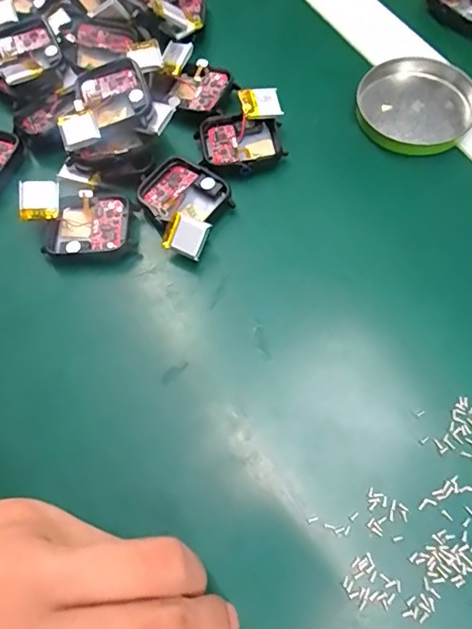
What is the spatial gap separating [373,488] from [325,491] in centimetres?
2.0

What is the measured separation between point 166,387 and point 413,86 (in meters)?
0.22

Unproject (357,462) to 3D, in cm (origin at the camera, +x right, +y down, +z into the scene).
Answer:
(5.1, 6.2, 19.8)

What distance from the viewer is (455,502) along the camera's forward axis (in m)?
0.19

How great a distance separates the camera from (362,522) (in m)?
0.19

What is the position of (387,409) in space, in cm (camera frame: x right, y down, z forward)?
(6.6, 4.2, 20.7)

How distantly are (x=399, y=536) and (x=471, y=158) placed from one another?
0.651 feet

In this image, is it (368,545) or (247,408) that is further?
(247,408)

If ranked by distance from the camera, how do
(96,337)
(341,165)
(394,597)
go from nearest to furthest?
(394,597)
(96,337)
(341,165)

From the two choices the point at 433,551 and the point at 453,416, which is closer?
the point at 433,551

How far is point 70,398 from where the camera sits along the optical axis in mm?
219

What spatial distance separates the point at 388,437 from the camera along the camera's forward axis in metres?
0.20

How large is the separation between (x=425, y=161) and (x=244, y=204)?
10.7 centimetres

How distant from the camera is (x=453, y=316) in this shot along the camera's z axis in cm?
23.1

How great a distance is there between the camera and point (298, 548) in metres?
0.19

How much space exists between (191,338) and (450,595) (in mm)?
146

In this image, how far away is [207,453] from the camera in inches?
8.01

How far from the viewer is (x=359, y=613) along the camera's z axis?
0.18 metres

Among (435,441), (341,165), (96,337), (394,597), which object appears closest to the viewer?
(394,597)

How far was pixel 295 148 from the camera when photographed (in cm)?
27.1

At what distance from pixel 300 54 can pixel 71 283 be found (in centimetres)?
20.6

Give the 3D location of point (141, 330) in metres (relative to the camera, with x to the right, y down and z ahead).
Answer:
(-0.046, 0.008, 0.229)
